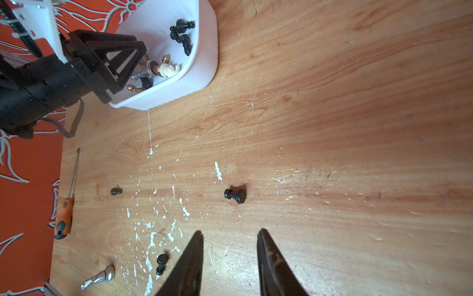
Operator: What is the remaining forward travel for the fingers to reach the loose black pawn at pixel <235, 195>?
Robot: 10.3 centimetres.
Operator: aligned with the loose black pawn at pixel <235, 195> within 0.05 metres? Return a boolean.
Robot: false
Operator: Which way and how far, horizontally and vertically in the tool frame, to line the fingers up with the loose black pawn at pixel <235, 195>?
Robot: 0.4 centimetres right, then 6.5 centimetres down.
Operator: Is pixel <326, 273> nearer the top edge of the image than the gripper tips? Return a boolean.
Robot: False.
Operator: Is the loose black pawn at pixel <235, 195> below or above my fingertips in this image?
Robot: Above.
